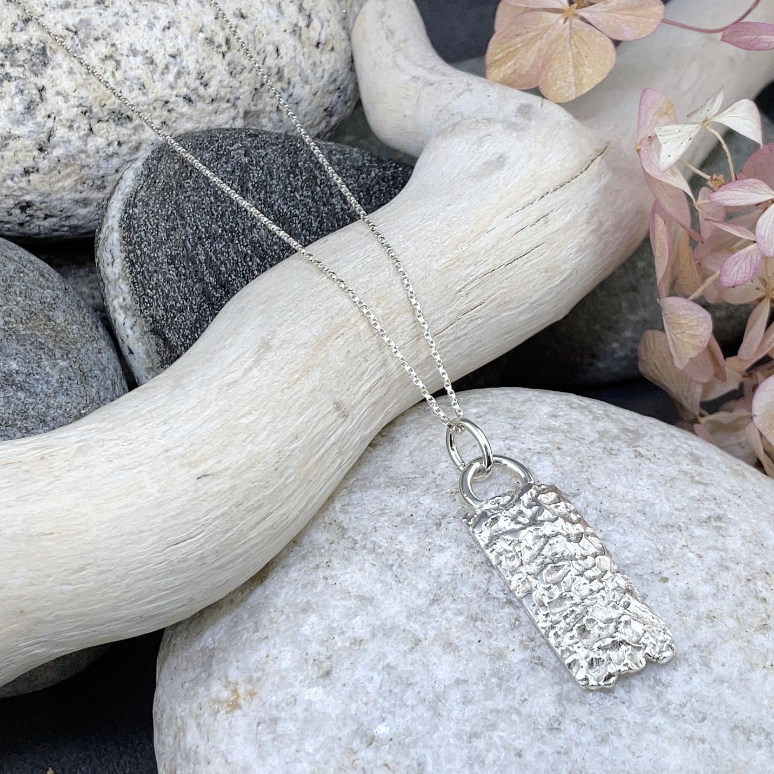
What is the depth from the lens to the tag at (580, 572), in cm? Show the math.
Edges: (505, 494), (636, 671)
Physical size parallel to the image plane ≈ 2.8 cm
Apparent size = √((636 - 505)² + (671 - 494)²) = 220 px
Focal length ≈ 840 px
Depth = focal length × physical size / apparent size = 840 × 2.8 / 220 = 10.7 cm
